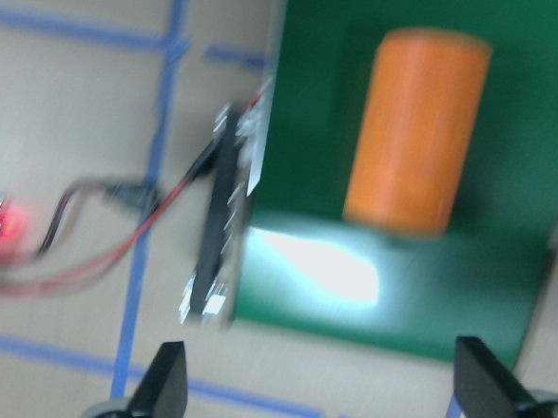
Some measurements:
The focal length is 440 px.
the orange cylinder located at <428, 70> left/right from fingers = right 0.049 meters
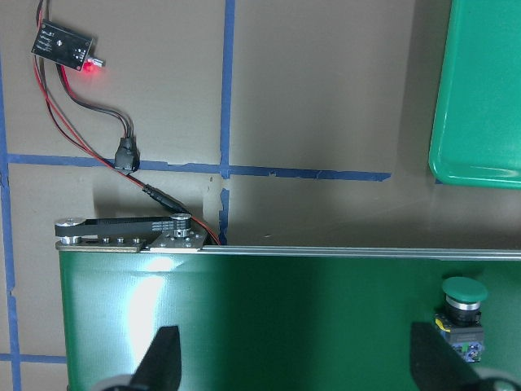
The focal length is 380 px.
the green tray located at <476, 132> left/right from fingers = right 0.222 meters
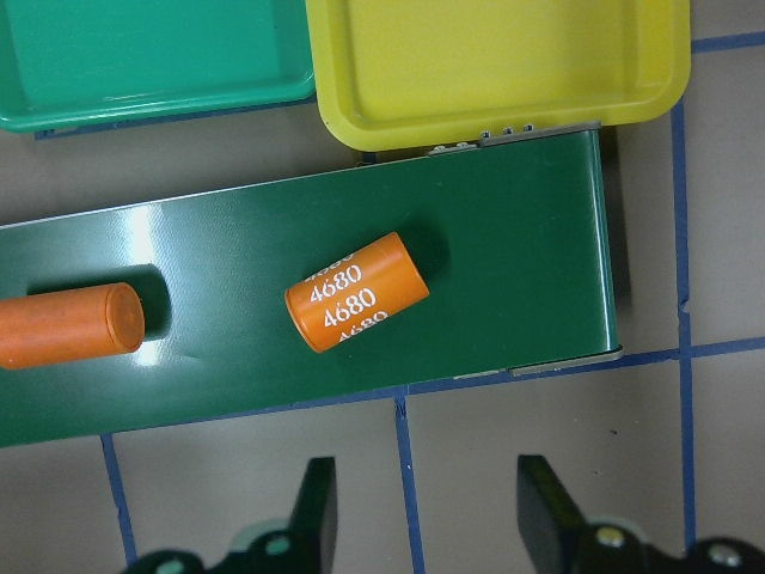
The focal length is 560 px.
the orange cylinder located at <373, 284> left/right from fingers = left 0.019 meters
